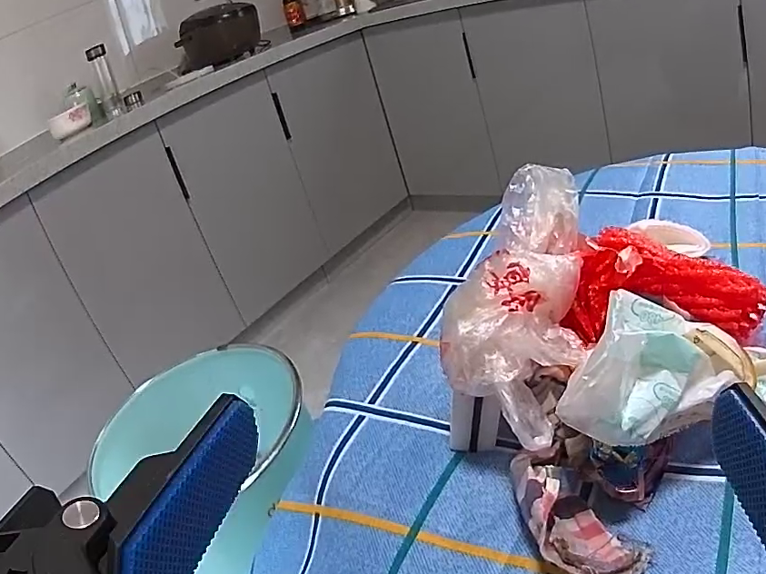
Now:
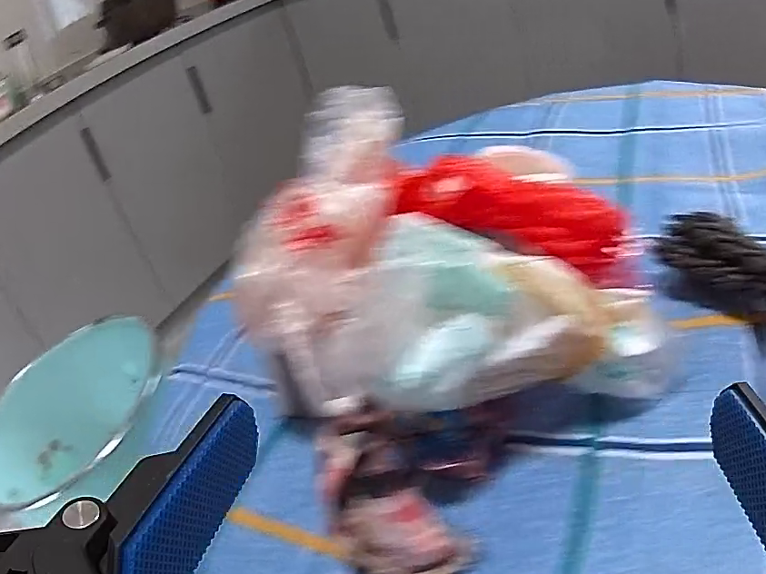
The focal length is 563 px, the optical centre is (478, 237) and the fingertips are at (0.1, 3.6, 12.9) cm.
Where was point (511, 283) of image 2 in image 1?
[695, 346]
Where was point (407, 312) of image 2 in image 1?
[626, 371]
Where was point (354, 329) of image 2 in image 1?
[585, 384]
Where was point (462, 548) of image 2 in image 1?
[636, 557]
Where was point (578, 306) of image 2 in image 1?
[734, 363]
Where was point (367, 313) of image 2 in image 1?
[596, 372]
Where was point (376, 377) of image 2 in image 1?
[604, 421]
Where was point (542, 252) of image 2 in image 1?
[701, 317]
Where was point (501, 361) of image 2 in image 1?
[684, 407]
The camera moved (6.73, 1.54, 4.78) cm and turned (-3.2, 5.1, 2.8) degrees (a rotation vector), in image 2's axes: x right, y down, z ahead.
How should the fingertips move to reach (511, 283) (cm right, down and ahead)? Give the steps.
In image 1: (695, 346)
Lens distortion: too large to triangulate
Estimated depth ≈ 20.1 cm
Right of the camera = (x - centre x) × depth / focal length = (511 - 478) × 20.1 / 563 = 1.2 cm
Down from the camera = (y - centre y) × depth / focal length = (283 - 237) × 20.1 / 563 = 1.6 cm
Offset = (right, down, depth) - fingertips = (1.2, 1.6, 20.1) - (0.1, 3.6, 12.9) = (1.1, -2.0, 7.2) cm
Would closing now pinch that exact spot? no
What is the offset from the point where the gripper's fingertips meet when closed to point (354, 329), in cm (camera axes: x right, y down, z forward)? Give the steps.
In image 1: (585, 384)
Lens distortion: small
Corrected for the turn = (585, 384) rotated by (3.2, -5.1, -2.8) degrees = (539, 345)
Parallax in x = 539 - 354 = 185 px
Pixels from centre = 539 - 478 = 61 px
Depth = (focal length × move right - pixels from centre × move ahead) / parallax = (563 × 6.73 - 61 × 4.78) / 185 = (3788.99 - 291.58) / 185 = 3497.41 / 185 = 18.9 cm
Right of the camera ≈ -4.3 cm
Down from the camera ≈ 3.2 cm
Offset = (right, down, depth) - fingertips = (-4.3, 3.2, 18.9) - (0.1, 3.6, 12.9) = (-4.4, -0.4, 6.0) cm
Would closing now pinch that exact spot? no
